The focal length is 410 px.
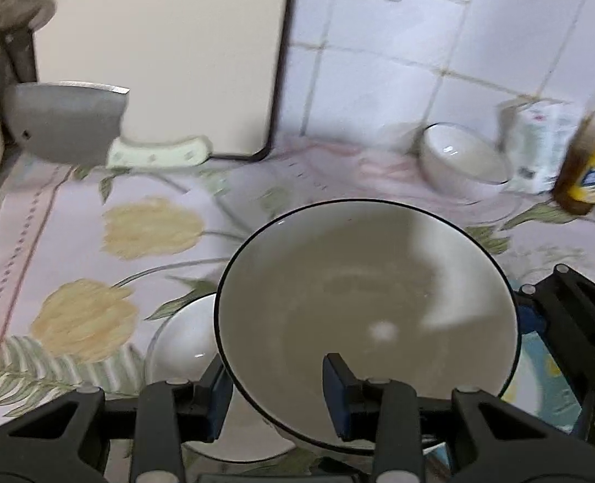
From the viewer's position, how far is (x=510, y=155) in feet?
1.663

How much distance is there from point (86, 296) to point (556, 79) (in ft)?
1.989

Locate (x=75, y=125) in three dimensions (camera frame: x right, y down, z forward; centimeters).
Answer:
(-24.1, -13.3, 39.6)

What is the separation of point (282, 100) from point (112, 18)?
222 mm

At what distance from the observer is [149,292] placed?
336 mm

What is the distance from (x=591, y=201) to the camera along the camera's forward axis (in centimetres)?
52.7

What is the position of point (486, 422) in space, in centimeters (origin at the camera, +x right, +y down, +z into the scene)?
(4.3, 4.0, 8.0)

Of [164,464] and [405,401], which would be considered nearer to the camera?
[164,464]

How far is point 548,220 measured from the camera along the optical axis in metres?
0.516

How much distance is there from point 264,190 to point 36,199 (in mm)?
248

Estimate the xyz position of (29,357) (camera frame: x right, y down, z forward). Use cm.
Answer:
(-21.5, 9.1, 27.4)

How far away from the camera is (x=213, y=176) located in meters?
0.436

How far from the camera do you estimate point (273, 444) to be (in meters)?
0.248

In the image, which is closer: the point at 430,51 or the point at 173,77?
the point at 173,77

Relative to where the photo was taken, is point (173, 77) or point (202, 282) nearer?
point (202, 282)

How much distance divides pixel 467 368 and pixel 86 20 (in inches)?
17.08

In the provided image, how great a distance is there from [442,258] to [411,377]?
0.054m

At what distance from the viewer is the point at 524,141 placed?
481 millimetres

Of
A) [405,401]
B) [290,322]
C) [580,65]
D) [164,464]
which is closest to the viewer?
[164,464]

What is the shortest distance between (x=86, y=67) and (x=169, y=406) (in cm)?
41.0

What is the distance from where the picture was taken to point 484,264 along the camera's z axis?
0.162m

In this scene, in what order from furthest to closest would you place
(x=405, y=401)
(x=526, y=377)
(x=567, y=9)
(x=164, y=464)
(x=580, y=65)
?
(x=580, y=65) > (x=567, y=9) > (x=526, y=377) > (x=405, y=401) > (x=164, y=464)

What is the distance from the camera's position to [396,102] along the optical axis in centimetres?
48.5
